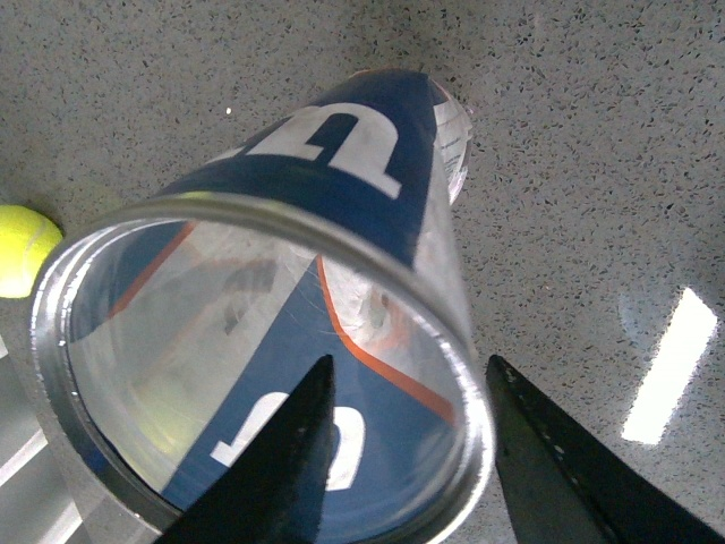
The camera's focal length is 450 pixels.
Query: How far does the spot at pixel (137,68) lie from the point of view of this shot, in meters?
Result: approx. 0.27 meters
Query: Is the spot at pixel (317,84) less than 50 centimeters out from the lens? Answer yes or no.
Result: yes
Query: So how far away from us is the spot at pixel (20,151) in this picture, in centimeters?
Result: approx. 33 centimeters
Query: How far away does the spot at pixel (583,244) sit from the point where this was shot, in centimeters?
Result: approx. 25 centimeters
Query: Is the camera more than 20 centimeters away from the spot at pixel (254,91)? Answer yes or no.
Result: yes
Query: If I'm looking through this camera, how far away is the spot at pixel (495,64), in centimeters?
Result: approx. 22 centimeters
